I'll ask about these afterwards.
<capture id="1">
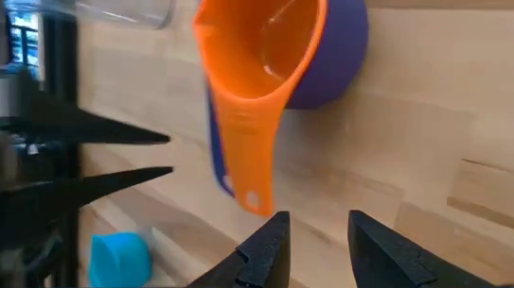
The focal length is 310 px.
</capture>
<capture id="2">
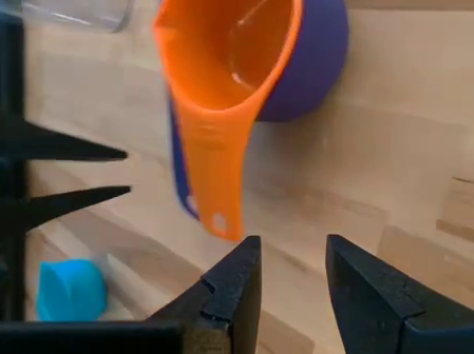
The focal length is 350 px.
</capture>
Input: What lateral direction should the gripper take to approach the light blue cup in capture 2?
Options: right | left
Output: left
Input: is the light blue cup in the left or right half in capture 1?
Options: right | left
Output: left
